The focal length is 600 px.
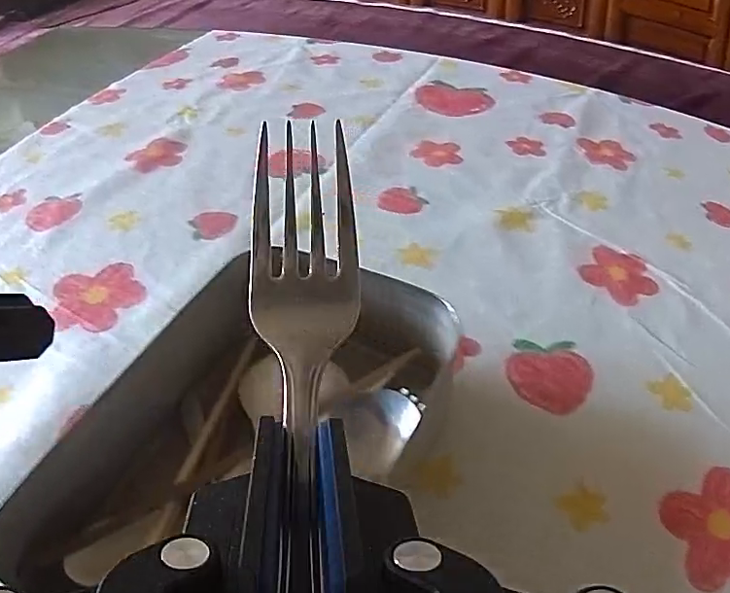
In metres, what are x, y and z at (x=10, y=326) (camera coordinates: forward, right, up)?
(0.169, -0.114, -0.010)

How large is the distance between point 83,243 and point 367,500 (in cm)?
37.2

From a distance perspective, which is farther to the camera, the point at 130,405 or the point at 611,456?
the point at 611,456

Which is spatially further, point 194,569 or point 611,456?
point 611,456

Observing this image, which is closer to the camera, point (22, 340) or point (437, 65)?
point (22, 340)

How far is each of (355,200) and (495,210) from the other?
10.2 centimetres

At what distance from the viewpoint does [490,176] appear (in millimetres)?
459

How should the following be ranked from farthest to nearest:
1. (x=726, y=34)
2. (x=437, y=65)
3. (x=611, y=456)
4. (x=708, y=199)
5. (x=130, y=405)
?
(x=726, y=34), (x=437, y=65), (x=708, y=199), (x=611, y=456), (x=130, y=405)

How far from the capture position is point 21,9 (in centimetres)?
142.6

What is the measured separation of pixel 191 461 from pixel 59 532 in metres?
0.068

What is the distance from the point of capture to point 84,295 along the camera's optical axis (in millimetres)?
360

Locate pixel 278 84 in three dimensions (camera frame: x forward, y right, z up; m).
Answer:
(0.604, -0.089, 0.225)

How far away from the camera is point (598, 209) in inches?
16.90

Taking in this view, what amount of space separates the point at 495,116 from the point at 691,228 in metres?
0.218

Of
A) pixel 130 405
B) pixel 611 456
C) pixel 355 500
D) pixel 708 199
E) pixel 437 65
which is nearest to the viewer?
pixel 355 500

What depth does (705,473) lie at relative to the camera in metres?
0.261

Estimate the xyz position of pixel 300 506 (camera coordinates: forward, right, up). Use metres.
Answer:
(0.106, -0.011, -0.039)

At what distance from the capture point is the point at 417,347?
0.972 feet

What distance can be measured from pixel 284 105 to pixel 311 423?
48.9 centimetres

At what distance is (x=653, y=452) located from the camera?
27.3 cm

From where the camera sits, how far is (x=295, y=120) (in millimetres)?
535

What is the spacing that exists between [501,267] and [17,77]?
717 millimetres

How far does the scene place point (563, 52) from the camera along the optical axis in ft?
3.265
